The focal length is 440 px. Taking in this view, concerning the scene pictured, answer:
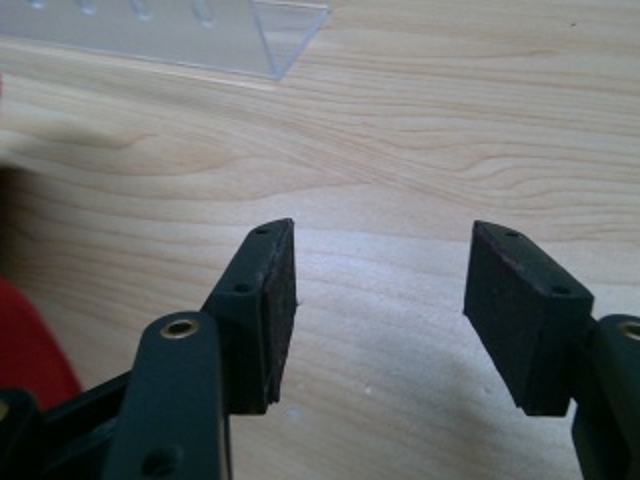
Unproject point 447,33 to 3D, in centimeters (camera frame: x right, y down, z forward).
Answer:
(6.4, -10.3, 21.2)

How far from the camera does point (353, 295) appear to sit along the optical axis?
14.7 cm

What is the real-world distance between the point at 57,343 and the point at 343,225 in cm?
10.9

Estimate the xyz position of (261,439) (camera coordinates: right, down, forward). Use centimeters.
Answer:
(-1.7, 5.8, 12.8)

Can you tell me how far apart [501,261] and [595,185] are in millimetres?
96

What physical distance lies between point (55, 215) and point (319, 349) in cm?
13.6

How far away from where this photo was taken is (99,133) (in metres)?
0.220

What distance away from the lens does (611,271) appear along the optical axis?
13.4 cm

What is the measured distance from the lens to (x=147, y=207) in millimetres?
187

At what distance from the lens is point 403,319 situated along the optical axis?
13.9 centimetres

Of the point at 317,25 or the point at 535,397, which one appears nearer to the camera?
the point at 535,397

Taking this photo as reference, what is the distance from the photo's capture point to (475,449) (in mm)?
115

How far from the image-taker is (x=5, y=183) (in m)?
0.214

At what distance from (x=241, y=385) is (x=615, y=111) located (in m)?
0.179

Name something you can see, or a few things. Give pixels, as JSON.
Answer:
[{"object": "clear acrylic rack", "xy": [173, 31]}]

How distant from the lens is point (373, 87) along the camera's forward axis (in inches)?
7.92

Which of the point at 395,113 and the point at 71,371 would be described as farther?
the point at 395,113

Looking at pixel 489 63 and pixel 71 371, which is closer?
pixel 71 371
